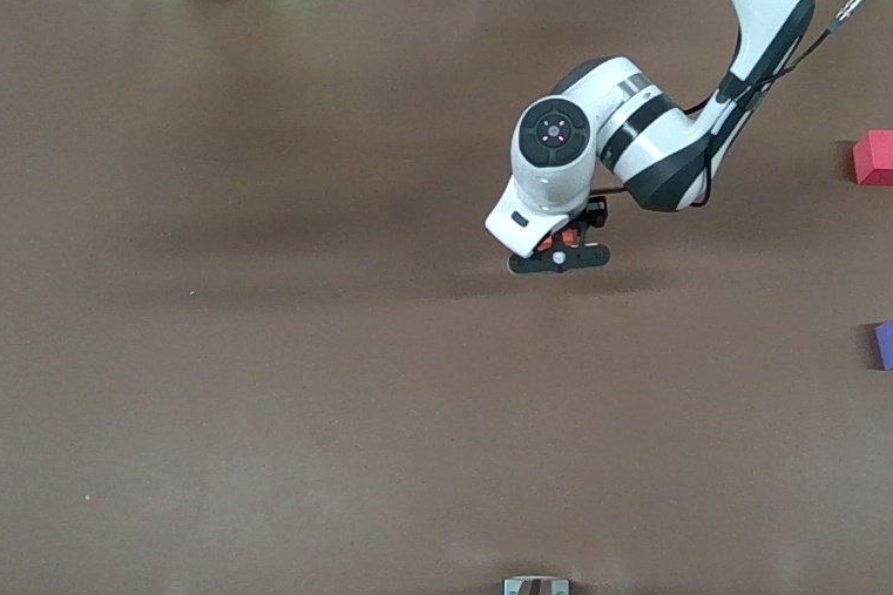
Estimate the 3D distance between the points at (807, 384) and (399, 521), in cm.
57.3
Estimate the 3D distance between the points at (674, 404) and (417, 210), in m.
0.46
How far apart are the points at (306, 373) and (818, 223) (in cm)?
76.2
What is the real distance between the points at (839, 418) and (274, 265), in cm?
81.7
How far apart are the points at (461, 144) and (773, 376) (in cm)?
56.2
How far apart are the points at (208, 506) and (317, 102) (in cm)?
60.4
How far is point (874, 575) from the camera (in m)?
0.96
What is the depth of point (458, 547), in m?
0.99
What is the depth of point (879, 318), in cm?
108.2
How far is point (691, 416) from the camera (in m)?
1.04
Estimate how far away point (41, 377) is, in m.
1.07
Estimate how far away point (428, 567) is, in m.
0.98
